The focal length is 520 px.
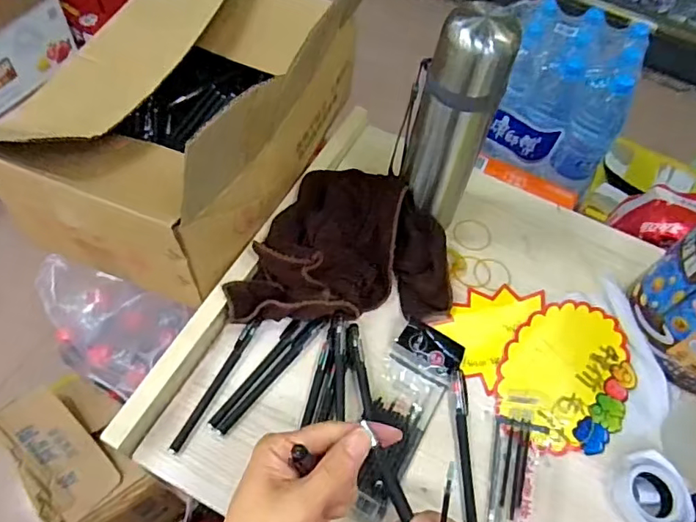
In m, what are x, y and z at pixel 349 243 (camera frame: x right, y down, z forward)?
(0.001, -0.017, 0.506)

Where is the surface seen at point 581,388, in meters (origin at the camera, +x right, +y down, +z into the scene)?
(0.216, 0.119, 0.486)

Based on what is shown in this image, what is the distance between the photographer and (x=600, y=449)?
18.07 inches

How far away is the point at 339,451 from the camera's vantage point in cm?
30.9

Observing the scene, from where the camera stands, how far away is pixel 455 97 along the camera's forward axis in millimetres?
422

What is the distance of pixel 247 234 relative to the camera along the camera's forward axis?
504 millimetres

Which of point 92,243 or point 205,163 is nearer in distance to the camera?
point 205,163

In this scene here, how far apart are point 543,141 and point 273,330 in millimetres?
707

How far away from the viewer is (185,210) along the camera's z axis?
405 mm

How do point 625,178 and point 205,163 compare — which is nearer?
point 205,163

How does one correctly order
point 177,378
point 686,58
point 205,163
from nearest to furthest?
point 205,163 → point 177,378 → point 686,58

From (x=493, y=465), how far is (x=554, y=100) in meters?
0.726

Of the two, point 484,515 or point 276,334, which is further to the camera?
point 276,334

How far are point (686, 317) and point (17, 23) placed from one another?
4.465 ft

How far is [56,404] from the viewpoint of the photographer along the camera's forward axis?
76.3 centimetres

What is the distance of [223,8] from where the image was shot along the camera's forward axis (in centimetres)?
57.5

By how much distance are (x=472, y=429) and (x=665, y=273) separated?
0.223m

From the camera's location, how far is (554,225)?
583mm

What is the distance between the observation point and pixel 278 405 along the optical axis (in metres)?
0.463

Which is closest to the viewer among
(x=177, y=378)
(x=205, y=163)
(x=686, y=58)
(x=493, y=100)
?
(x=205, y=163)

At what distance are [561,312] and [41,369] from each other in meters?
1.097

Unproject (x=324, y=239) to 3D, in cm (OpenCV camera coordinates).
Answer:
(-2.2, -2.1, 49.8)

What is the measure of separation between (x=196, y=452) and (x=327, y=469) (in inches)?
7.00
